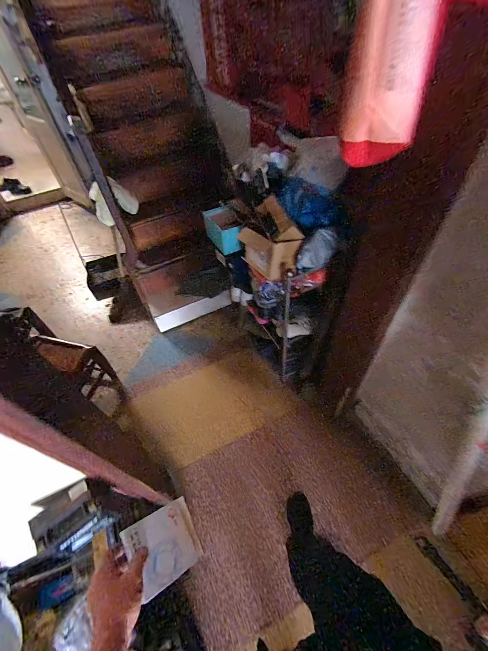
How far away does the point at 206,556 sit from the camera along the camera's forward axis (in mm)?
1075

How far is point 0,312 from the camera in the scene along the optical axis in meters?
1.437

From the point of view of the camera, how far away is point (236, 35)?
122.2cm

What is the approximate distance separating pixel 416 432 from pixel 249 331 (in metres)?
0.944

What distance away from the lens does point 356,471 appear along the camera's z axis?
1230mm

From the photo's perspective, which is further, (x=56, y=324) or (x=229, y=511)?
(x=56, y=324)

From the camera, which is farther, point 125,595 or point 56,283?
point 56,283

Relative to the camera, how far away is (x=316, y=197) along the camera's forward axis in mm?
953

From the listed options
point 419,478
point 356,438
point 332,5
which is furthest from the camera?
point 356,438

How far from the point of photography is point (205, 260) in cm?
175.2

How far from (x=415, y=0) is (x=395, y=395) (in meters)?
1.034

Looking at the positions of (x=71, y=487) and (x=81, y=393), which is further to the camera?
(x=81, y=393)

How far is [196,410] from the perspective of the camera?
1.497m

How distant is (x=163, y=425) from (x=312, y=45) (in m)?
1.675

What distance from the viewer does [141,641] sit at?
783mm

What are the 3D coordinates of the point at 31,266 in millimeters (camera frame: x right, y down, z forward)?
(-1763, -484, 2367)

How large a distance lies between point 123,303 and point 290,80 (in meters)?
1.575

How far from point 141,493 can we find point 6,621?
0.462 meters

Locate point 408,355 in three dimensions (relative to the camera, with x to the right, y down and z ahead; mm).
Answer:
(538, 101, 939)

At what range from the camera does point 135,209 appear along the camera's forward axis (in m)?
1.549

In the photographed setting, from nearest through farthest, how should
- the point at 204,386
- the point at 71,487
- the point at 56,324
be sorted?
the point at 71,487, the point at 204,386, the point at 56,324

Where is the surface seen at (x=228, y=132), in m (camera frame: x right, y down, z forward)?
(-0.086, -1.064, 1.613)

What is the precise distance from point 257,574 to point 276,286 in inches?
42.31
